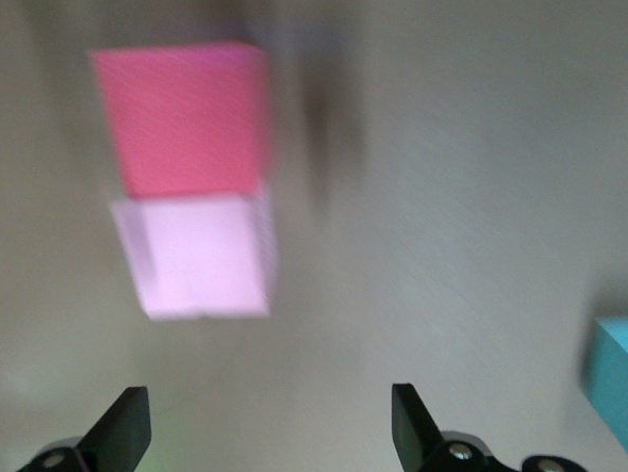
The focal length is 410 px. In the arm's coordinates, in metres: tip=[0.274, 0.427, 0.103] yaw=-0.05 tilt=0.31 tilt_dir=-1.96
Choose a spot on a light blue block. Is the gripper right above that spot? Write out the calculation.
Light blue block: at (611, 378)
Going straight down, the gripper lands at: (297, 265)
Offset right in the picture ≈ 0.188 m
Offset up in the picture ≈ -0.052 m
Picture right, in the arm's axes = (cos(yaw), sin(yaw)) = (cos(-0.05), sin(-0.05)) = (0.999, -0.050)
Picture up, in the arm's axes = (-sin(yaw), cos(yaw)) = (0.050, 0.999)
Move = offset right × picture right + offset up × picture up = 0.188 × (0.999, -0.050) + (-0.052) × (0.050, 0.999) = (0.185, -0.061) m
New position = tip + move = (0.274, 0.427) + (0.185, -0.061) = (0.459, 0.366) m
Distance to move = √(0.185² + (-0.061)²) = 0.195 m
Lined up (within 0.02 m)? 0.195 ≥ 0.02, so no
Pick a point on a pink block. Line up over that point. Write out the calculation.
Pink block: at (187, 109)
Going straight down, the gripper lands at: (297, 265)
Offset right in the picture ≈ -0.037 m
Offset up in the picture ≈ 0.103 m
Picture right, in the arm's axes = (cos(yaw), sin(yaw)) = (cos(-0.05), sin(-0.05)) = (0.999, -0.050)
Picture up, in the arm's axes = (-sin(yaw), cos(yaw)) = (0.050, 0.999)
Move = offset right × picture right + offset up × picture up = -0.037 × (0.999, -0.050) + 0.103 × (0.050, 0.999) = (-0.032, 0.105) m
New position = tip + move = (0.274, 0.427) + (-0.032, 0.105) = (0.242, 0.532) m
Distance to move = √((-0.032)² + 0.105²) = 0.110 m
Lined up before the move (within 0.02 m)? 0.110 ≥ 0.02, so no
